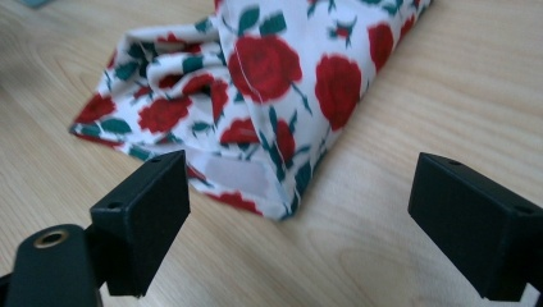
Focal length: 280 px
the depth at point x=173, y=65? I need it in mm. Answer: 175 mm
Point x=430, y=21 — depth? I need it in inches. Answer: 7.4 in
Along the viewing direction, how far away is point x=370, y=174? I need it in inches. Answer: 5.2 in
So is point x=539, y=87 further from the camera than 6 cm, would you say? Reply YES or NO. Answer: YES
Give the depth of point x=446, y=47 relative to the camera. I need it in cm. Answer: 17.2 cm
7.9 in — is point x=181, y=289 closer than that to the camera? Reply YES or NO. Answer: YES
